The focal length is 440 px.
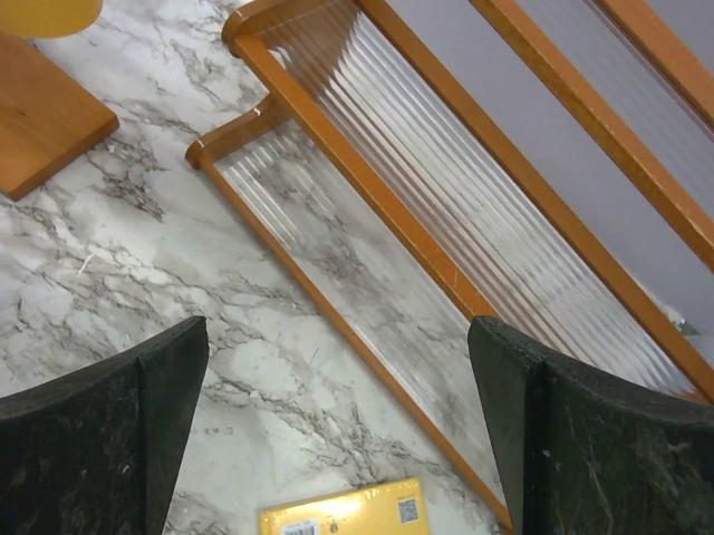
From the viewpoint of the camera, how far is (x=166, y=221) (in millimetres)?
427

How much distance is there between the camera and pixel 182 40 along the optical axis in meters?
0.495

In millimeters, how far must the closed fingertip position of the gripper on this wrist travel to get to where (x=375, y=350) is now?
308

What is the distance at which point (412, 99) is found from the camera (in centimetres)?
56.5

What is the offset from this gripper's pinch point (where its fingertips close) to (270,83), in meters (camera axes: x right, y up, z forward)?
(-0.058, 0.155, 0.171)

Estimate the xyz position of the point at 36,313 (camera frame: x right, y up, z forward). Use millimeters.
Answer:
(-276, -38, 370)

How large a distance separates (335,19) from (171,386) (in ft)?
1.224

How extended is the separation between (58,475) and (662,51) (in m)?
0.326

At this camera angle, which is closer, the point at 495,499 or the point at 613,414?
the point at 613,414

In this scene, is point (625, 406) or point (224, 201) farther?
point (224, 201)

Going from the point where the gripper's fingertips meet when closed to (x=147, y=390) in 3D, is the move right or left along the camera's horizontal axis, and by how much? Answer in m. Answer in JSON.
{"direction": "left", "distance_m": 0.043}

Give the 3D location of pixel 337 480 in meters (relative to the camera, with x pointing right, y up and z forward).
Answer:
(-0.020, -0.194, 0.401)

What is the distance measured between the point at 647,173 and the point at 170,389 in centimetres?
22.5

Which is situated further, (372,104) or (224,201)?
(372,104)

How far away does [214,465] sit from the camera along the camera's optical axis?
14.78 inches

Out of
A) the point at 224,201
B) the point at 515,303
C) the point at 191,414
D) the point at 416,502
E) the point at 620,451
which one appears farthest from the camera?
the point at 515,303

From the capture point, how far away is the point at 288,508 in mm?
372

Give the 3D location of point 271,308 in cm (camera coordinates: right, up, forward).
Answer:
(-8.6, -3.8, 43.2)

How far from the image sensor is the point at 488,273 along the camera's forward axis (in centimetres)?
52.2

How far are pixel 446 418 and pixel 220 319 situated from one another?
247 mm

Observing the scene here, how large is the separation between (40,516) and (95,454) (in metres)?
0.014

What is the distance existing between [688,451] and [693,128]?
27.5 cm

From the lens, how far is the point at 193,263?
423 millimetres

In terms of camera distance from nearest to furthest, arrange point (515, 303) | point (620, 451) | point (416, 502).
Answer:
point (620, 451)
point (416, 502)
point (515, 303)

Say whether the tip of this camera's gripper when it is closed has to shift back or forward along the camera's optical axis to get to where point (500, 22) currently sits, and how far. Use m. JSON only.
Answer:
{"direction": "forward", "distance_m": 0.067}

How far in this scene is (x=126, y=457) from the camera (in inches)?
3.71

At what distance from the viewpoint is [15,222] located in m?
0.387
